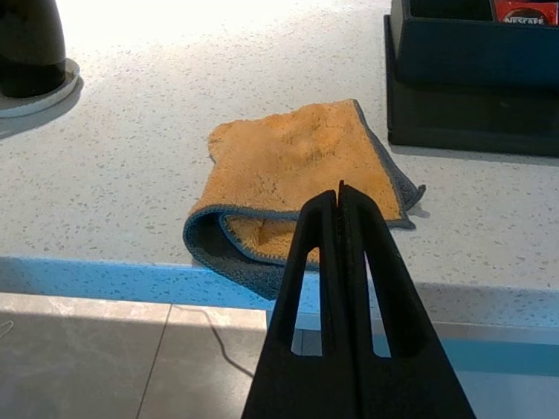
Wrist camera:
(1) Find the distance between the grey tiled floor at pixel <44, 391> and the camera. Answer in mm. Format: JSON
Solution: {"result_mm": 1158}
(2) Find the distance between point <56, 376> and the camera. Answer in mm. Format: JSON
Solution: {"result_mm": 1183}
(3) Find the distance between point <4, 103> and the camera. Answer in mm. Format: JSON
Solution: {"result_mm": 430}
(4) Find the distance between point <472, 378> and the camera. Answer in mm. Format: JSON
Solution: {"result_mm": 1137}
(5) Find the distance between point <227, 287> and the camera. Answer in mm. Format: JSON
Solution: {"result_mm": 299}
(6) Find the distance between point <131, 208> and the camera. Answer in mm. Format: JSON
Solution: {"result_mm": 335}
